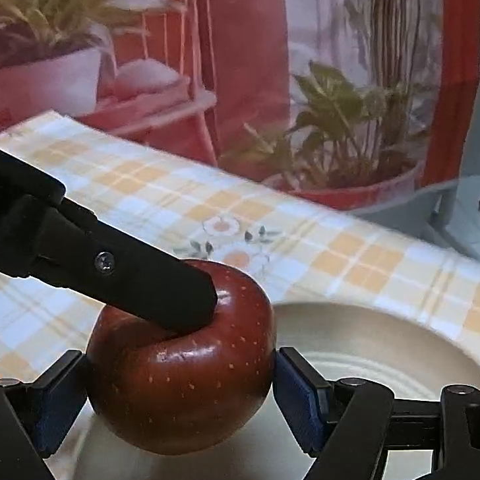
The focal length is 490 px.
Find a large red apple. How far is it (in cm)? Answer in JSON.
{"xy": [171, 393], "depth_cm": 11.8}
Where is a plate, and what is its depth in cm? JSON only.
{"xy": [343, 340], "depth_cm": 23.7}
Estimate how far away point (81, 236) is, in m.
0.100
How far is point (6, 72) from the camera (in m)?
0.568
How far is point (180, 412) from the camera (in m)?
0.118
